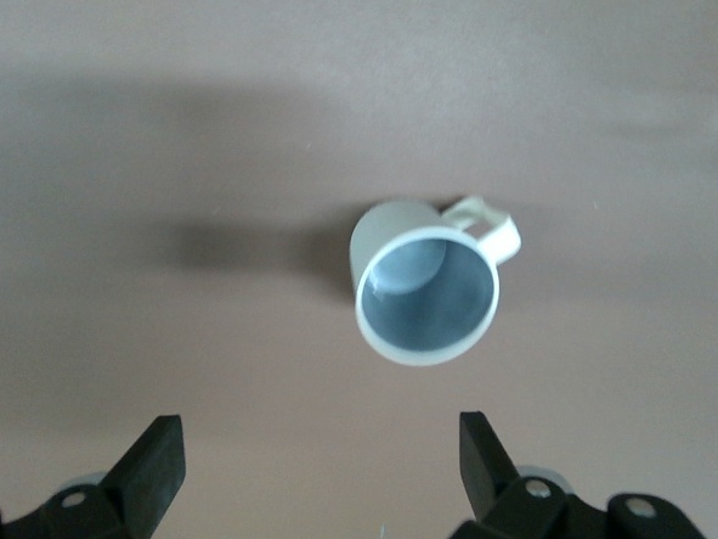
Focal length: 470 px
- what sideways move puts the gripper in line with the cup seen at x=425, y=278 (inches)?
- Approximately 2.7 inches right.
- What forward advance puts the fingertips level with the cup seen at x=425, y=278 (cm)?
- Looks like 20.1 centimetres.
